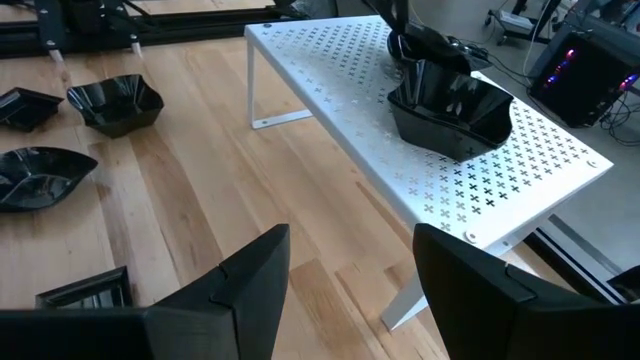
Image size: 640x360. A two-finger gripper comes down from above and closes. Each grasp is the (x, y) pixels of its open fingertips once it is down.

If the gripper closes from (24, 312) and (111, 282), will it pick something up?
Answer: No

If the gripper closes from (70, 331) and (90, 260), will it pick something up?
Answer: Yes

